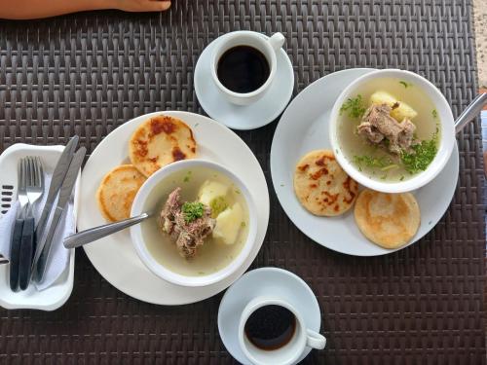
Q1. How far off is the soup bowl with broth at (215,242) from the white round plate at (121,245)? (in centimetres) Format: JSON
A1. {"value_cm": 13.4}

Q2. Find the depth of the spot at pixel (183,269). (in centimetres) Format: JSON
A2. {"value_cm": 110.3}

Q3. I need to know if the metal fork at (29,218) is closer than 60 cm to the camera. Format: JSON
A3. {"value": false}

